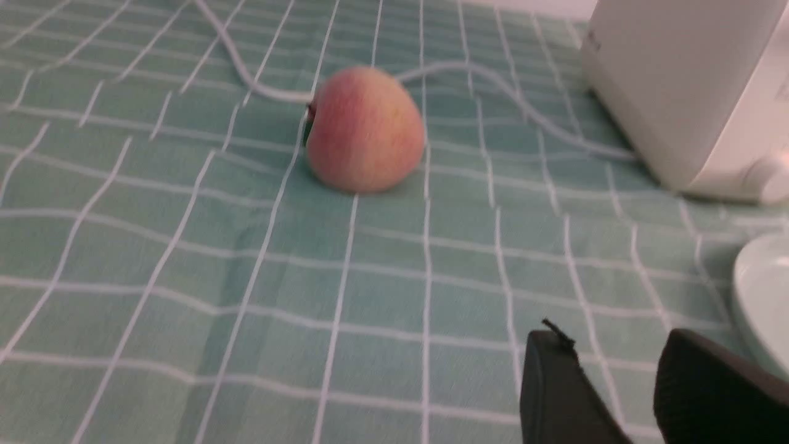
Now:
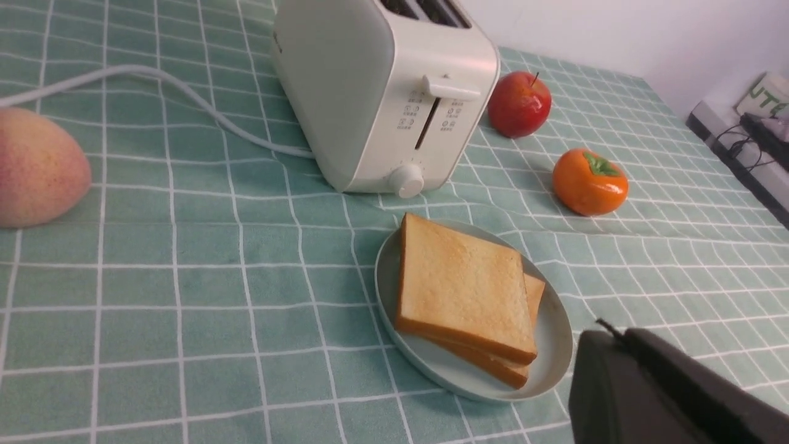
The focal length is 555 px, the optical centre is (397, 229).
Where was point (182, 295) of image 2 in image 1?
[510, 280]
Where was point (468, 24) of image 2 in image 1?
out of view
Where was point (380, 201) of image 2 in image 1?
[722, 211]
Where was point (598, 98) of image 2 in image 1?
out of view
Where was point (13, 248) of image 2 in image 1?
[350, 211]
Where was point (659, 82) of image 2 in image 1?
out of view
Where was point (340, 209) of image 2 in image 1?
[677, 214]
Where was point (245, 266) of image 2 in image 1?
[573, 261]
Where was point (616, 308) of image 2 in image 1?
out of view
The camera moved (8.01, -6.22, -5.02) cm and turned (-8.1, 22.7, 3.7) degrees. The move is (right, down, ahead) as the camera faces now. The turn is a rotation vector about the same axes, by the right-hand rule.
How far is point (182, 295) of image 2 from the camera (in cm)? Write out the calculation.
In image 1: (510, 280)
Lens distortion: small
With the camera's turn undone = (510, 280) rotated by (8.1, -22.7, -3.7) degrees = (287, 200)
Disparity in x = 287 − 182 = 105 px
Pixels from centre = 287 − 397 = -110 px
Depth = (focal length × move right − pixels from centre × move ahead) ÷ disparity = (555 × 8.01 − (-110) × (-5.02)) ÷ 105 = (4445.55 − 552.2) ÷ 105 = 3893.35 ÷ 105 = 37.1 cm
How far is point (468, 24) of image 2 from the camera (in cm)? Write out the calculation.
In image 1: out of view, so can't triangulate
Depth by eye ≈ 47.2 cm
